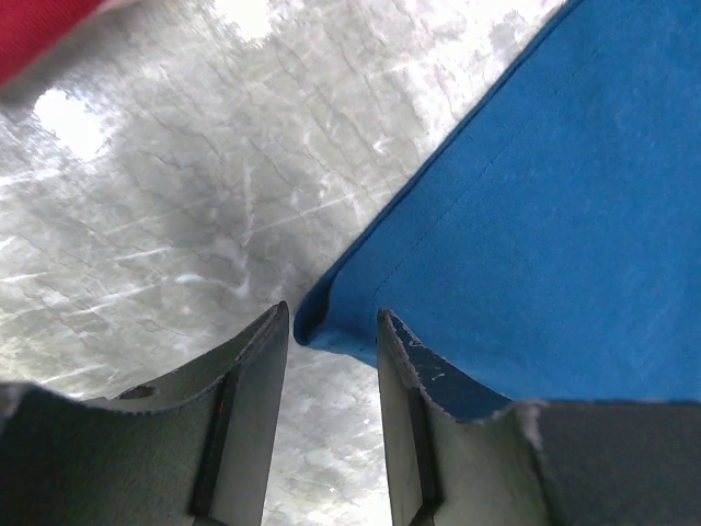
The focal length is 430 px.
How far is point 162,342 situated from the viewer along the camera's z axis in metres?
0.149

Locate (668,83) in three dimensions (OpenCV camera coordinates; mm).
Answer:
(136, -77, 180)

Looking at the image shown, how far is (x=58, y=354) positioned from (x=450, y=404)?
0.426 feet

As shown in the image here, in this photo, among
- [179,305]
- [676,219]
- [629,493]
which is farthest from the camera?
[676,219]

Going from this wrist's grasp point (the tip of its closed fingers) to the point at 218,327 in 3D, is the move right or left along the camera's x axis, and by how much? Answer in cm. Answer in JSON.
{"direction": "left", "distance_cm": 4.1}

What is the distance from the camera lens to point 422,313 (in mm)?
184

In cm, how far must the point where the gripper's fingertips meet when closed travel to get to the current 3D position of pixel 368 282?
2.6

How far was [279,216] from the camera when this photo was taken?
145 millimetres

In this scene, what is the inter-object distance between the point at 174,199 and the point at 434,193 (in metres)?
0.092

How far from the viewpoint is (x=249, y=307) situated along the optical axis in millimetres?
155

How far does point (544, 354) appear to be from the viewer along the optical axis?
0.743 feet

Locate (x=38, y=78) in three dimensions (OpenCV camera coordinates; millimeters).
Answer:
(-79, -48, 108)

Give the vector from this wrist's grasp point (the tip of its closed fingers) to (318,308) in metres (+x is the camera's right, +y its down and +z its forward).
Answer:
(-0.006, -0.001, 0.015)

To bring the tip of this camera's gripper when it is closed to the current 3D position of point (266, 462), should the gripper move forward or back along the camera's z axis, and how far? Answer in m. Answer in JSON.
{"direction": "back", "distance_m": 0.035}

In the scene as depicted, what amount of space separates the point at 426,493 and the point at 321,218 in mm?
103

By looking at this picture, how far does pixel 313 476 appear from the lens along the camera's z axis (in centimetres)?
20.5

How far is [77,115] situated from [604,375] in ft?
0.943

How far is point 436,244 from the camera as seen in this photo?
0.172 metres

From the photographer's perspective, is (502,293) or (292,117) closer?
(292,117)

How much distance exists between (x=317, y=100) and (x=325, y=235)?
45 mm

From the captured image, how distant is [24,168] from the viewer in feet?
0.375

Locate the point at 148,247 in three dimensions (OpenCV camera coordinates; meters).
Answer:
(-0.063, -0.006, 0.134)

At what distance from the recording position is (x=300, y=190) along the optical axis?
144 millimetres

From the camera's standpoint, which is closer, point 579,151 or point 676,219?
point 579,151

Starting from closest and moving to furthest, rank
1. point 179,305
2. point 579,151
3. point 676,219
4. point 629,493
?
1. point 629,493
2. point 179,305
3. point 579,151
4. point 676,219

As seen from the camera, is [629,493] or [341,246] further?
[341,246]

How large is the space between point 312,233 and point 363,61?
0.191 feet
